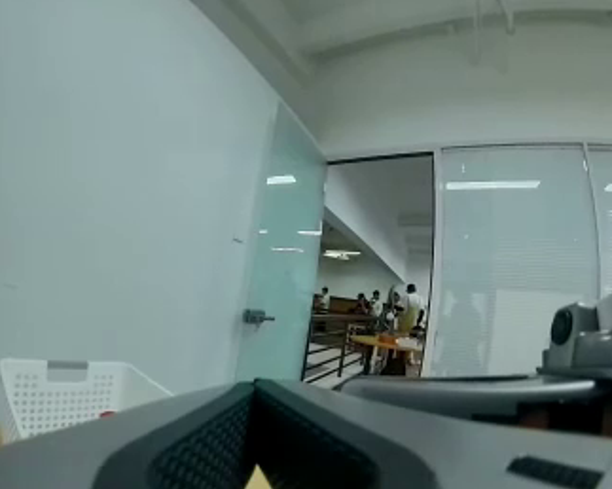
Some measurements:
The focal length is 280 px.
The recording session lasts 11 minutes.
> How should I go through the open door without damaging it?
Move it gently by its handle
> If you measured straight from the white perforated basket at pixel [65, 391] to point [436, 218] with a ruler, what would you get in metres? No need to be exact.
2.2 m
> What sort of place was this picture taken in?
It is an indoor room with white walls and glass panels, opening onto an area where people are gathered.
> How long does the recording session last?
11 minutes
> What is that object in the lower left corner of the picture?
A white perforated basket
